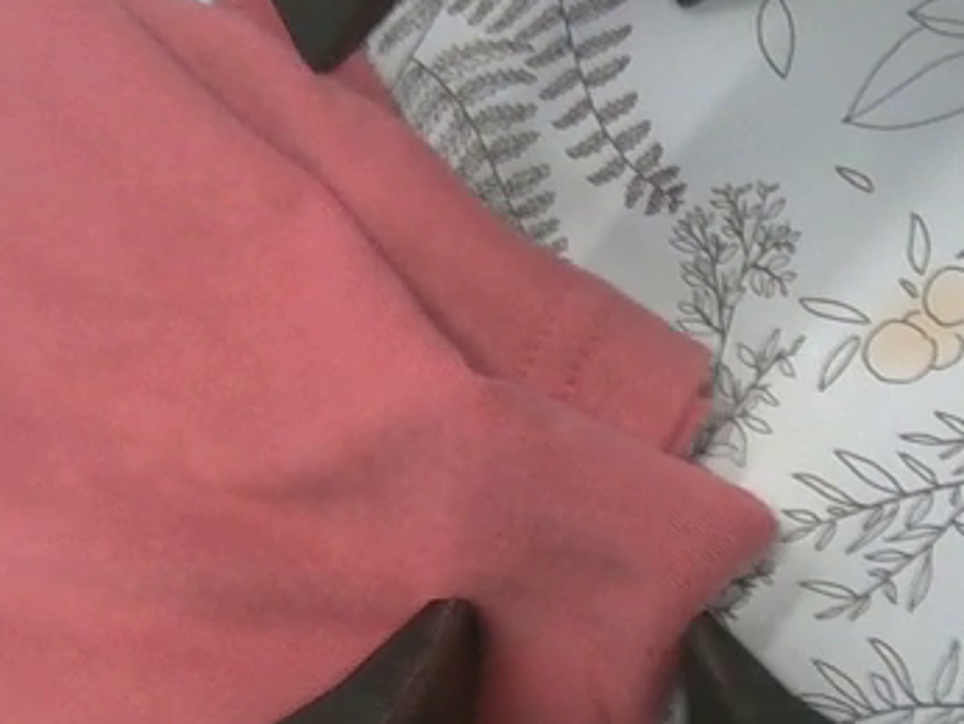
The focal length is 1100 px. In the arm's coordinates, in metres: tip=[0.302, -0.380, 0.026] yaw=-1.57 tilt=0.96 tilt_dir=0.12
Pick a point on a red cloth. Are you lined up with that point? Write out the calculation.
Red cloth: pixel (135, 374)
Spot straight below the gripper: (569, 629)
Error right in the image ≈ -0.061 m
Error up in the image ≈ 0.035 m
Image right, in the arm's axes = (cos(yaw), sin(yaw)) = (cos(-1.57), sin(-1.57)) = (0.001, -1.000)
Image up, in the arm's axes = (-sin(yaw), cos(yaw)) = (1.000, 0.001)
Move = error right × image right + error up × image up = -0.061 × (0.001, -1.000) + 0.035 × (1.000, 0.001) = (0.035, 0.061) m
Goal = tip + move = (0.302, -0.380) + (0.035, 0.061) = (0.337, -0.319) m
Distance to move = √(0.035² + 0.061²) = 0.070 m
Lined up (within 0.02 m)? 0.070 ≥ 0.02, so no
